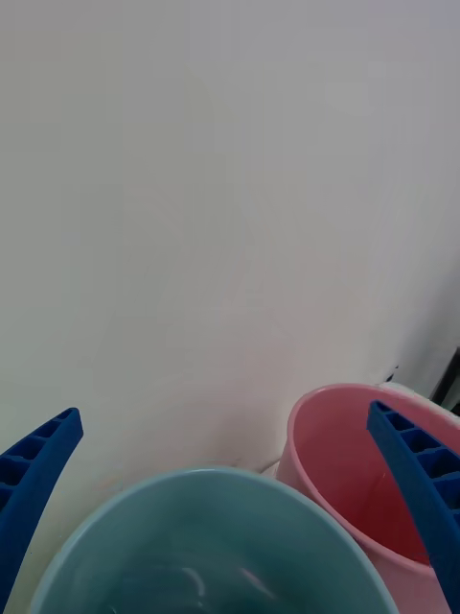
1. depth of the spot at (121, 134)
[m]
Looks like 0.203 m.
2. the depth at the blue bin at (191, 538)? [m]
0.252 m, roughly.
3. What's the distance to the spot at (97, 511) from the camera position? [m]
About 0.196 m from the camera.
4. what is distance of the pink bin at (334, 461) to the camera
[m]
0.368 m.
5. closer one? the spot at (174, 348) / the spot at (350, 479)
The spot at (174, 348) is closest.
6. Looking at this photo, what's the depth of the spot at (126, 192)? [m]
I'd say 0.219 m.
